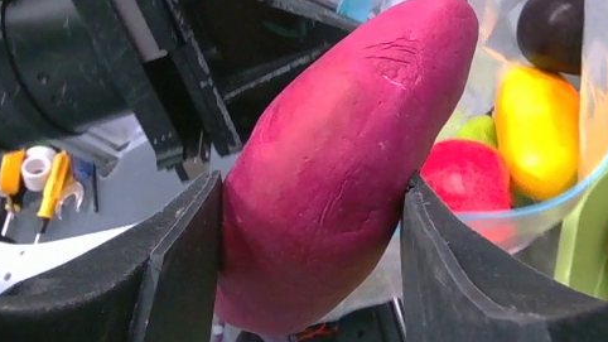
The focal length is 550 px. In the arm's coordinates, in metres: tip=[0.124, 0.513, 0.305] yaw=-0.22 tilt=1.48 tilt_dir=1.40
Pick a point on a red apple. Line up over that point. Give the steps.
Red apple: pixel (473, 177)
Where the gripper would land: (314, 186)
Gap right in the image ≈ 0.007 m
Gap up in the image ≈ 0.072 m
Image right, in the arm's axes = (cos(yaw), sin(yaw)) = (cos(-0.22), sin(-0.22)) = (0.976, -0.218)
Image up, in the arm's axes = (-sin(yaw), cos(yaw)) = (0.218, 0.976)
Move = gap right * image right + gap up * image up = 0.007 * (0.976, -0.218) + 0.072 * (0.218, 0.976) = (0.023, 0.069) m
Goal = tip + move = (0.124, 0.513) + (0.023, 0.069) = (0.147, 0.582) m
Length of the move = sqrt(0.023^2 + 0.069^2) = 0.073 m
Lined up already (within 0.02 m)? 0.073 >= 0.02, so no
